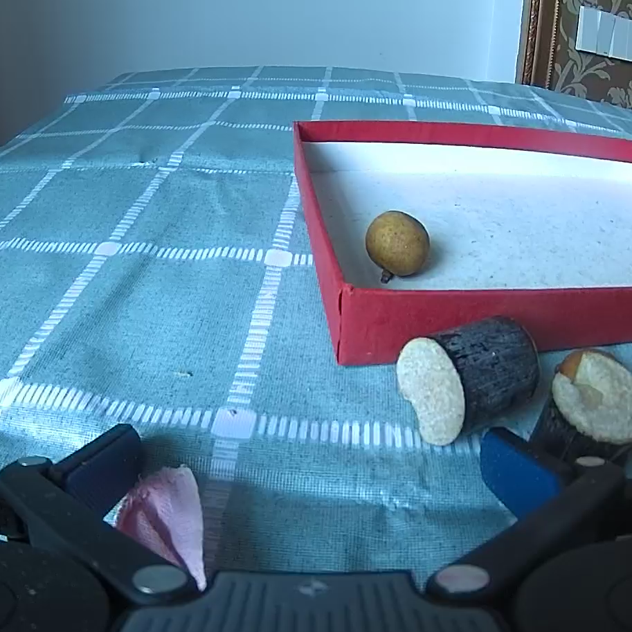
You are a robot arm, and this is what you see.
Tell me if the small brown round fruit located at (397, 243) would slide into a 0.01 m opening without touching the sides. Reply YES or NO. NO.
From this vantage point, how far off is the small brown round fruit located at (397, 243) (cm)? Roughly 21.1 cm.
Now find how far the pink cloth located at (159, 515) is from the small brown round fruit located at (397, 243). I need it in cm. Roughly 14.1 cm in a straight line.
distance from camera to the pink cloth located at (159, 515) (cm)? About 11.9 cm.
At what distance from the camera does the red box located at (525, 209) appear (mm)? Depth: 285 mm.
